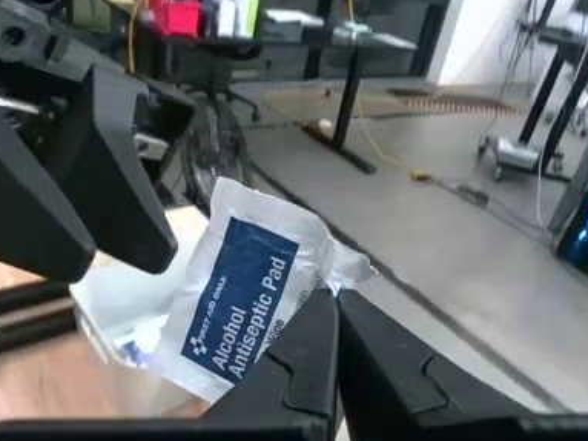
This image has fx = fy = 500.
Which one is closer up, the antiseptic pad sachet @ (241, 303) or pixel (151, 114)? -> the antiseptic pad sachet @ (241, 303)
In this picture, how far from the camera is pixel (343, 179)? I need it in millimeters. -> 2939 mm
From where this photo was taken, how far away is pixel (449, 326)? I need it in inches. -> 77.2 in
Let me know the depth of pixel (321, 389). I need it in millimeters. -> 64 mm
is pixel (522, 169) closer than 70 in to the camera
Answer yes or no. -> no
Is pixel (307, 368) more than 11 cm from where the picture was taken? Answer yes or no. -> no
